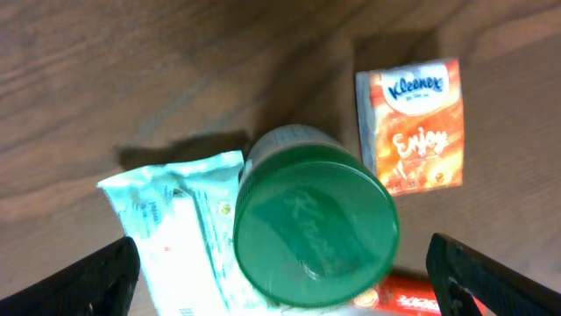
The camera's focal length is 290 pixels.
[INFO] distance from fingertips to the tissue packet at x=409, y=104: 11 cm
[INFO] jaw tip to the green-lidded canister at x=316, y=226 distance: 2 cm
